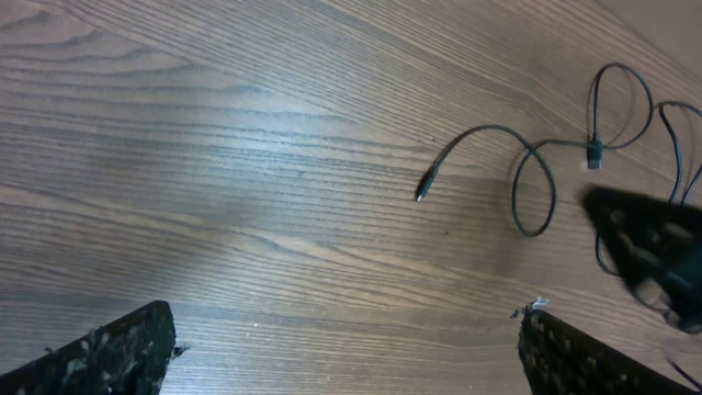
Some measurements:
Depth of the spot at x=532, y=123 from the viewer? 437 millimeters
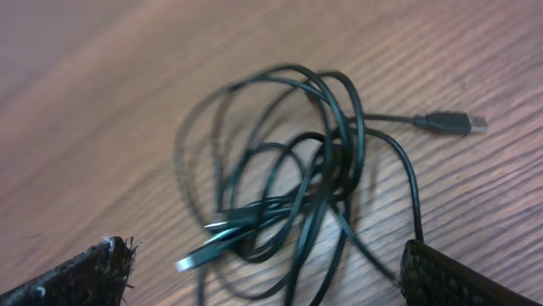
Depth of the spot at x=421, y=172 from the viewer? 203 millimeters
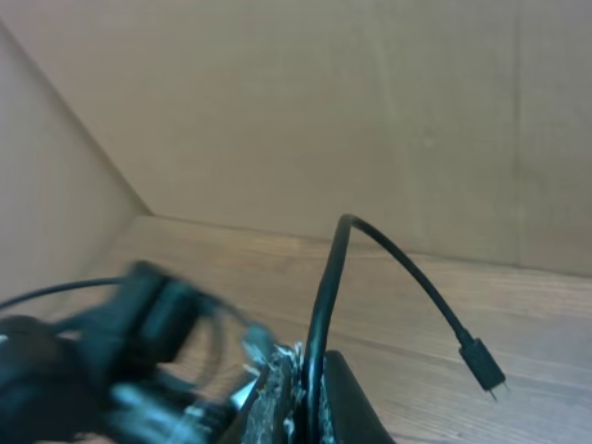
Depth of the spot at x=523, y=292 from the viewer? 550 millimeters
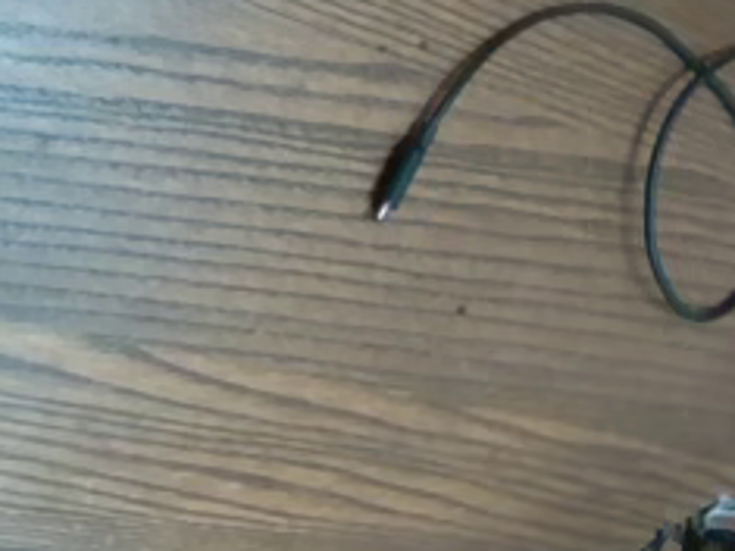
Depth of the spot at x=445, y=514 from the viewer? 424 millimeters
